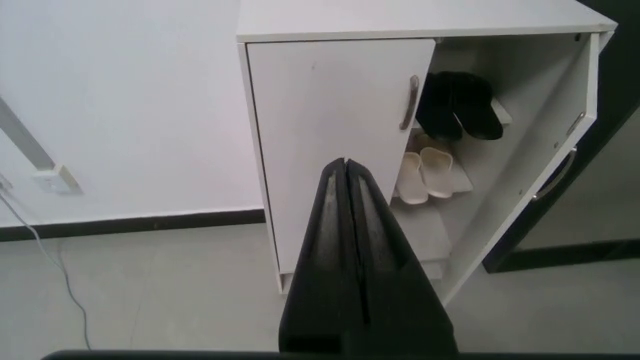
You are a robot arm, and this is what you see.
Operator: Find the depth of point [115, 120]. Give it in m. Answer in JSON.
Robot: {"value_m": 0.792}
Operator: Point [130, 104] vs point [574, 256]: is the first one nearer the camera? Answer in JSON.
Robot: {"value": true}
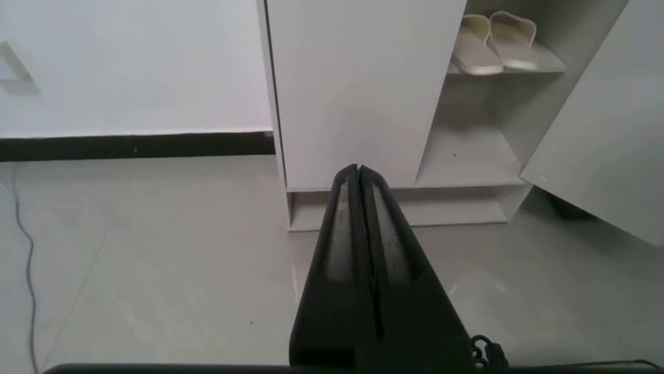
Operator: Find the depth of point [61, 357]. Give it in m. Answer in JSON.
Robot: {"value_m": 0.599}
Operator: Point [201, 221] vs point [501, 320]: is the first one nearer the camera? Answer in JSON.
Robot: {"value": false}
